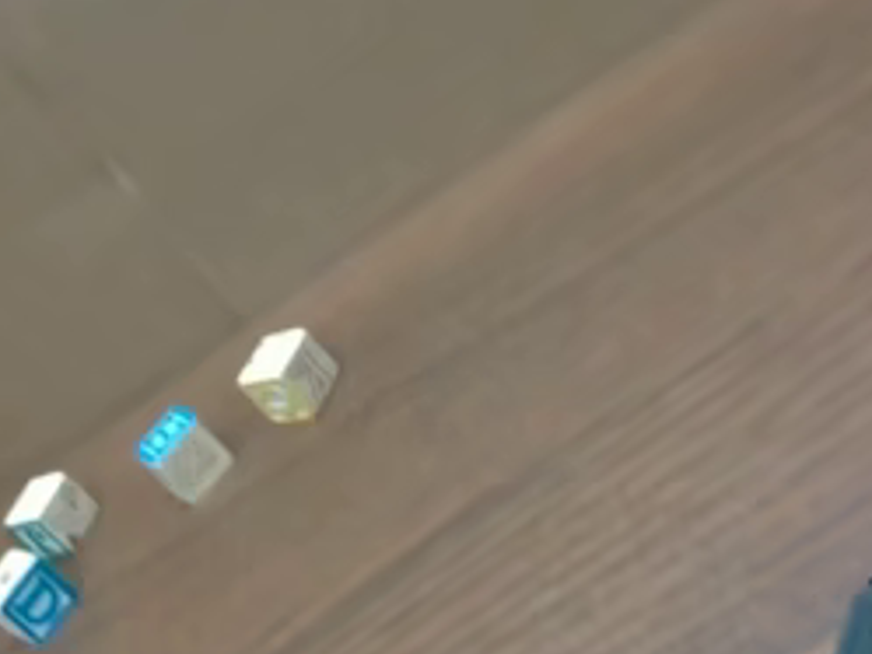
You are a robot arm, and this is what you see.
Seen from the camera, the pale J-printed cube @ x=288, y=375 lies at a depth of 51.6 centimeters.
A gripper closing on the pale J-printed cube @ x=288, y=375 needs an opening of about 3.9 centimeters.
The distance from the camera to the pale wooden cube @ x=54, y=512 is 57.5 centimeters.
